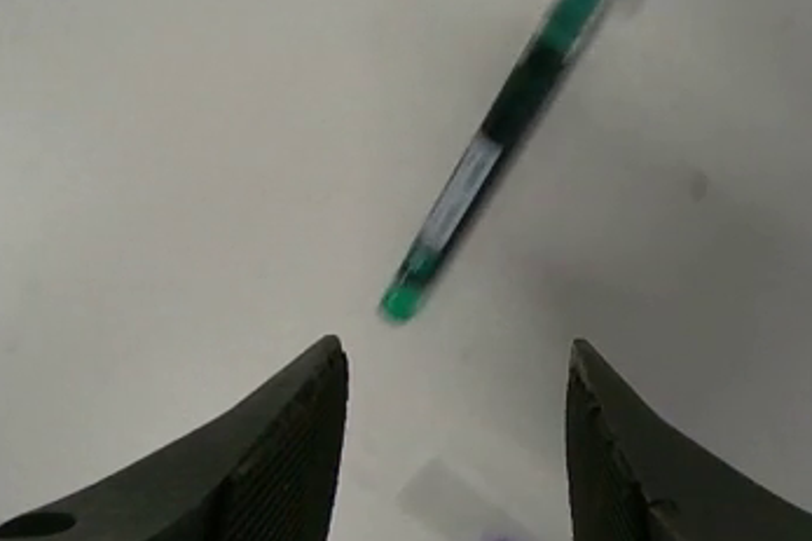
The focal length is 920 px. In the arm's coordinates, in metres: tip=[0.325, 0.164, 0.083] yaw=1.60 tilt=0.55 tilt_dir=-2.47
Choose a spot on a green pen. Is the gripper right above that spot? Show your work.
Green pen: at (539, 101)
Going straight down, the gripper lands at: (574, 196)
Gap right in the image ≈ -0.007 m
Gap up in the image ≈ 0.023 m
Image right, in the arm's axes = (cos(yaw), sin(yaw)) = (cos(1.60), sin(1.60)) = (-0.029, 1.000)
Image up, in the arm's axes = (-sin(yaw), cos(yaw)) = (-1.000, -0.029)
Move = gap right × image right + gap up × image up = -0.007 × (-0.029, 1.000) + 0.023 × (-1.000, -0.029) = (-0.023, -0.008) m
Goal = tip + move = (0.325, 0.164) + (-0.023, -0.008) = (0.302, 0.156) m
Length of the move = √((-0.023)² + (-0.008)²) = 0.024 m
Lined up (within 0.02 m)? 0.024 ≥ 0.02, so no
